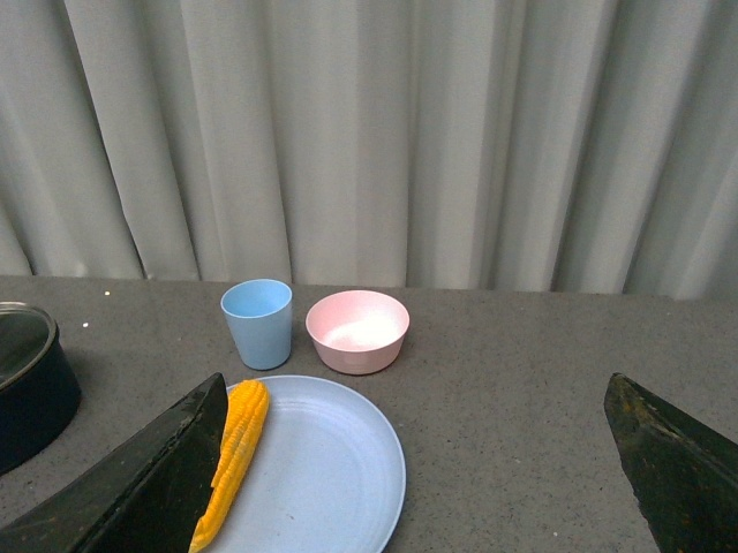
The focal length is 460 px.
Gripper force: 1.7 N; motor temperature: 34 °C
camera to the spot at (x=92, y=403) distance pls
Approximately 48.8 centimeters

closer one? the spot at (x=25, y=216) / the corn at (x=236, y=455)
The corn at (x=236, y=455)

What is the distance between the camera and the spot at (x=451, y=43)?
Approximately 53.0 centimeters

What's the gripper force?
The gripper force is 1.7 N.

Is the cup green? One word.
Blue

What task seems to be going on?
Moving toy food and dishes

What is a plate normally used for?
A plate is normally used for serving food.

